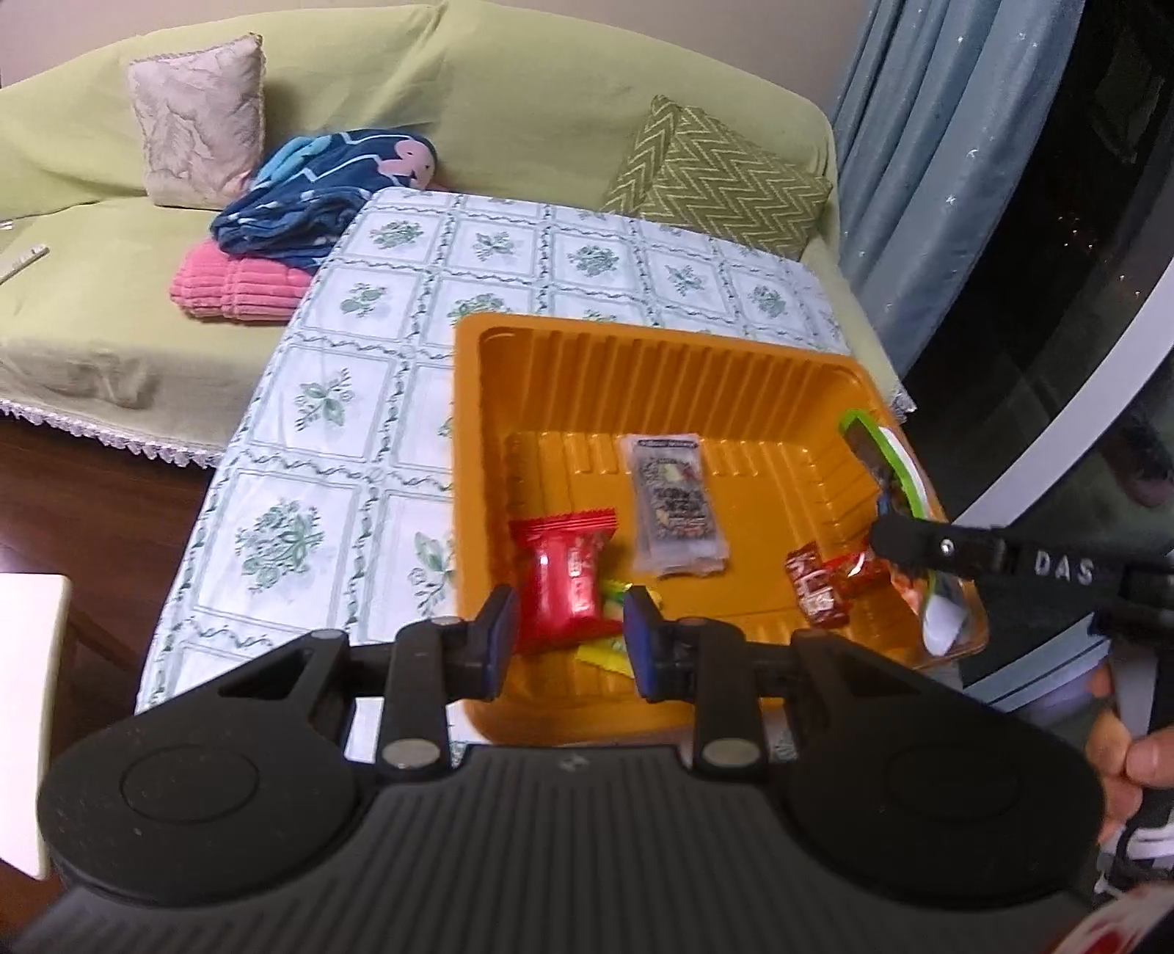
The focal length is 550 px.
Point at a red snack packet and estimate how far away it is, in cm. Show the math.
Position in the image: (569, 572)
Endpoints: (562, 514), (570, 646)
Apparent size = sqrt((570 - 562)^2 + (646 - 514)^2) = 132 px
True size ≈ 6.2 cm
Depth = focal length * true size / apparent size = 550 * 6.2 / 132 = 25.8 cm
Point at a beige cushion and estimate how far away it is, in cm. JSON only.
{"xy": [199, 125], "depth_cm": 80.2}
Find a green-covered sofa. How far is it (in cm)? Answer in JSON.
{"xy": [513, 95], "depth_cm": 93.5}
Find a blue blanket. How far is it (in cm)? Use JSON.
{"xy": [329, 190], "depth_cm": 70.8}
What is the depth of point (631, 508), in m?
0.31
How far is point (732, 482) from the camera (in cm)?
33.5
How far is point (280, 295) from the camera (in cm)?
76.9
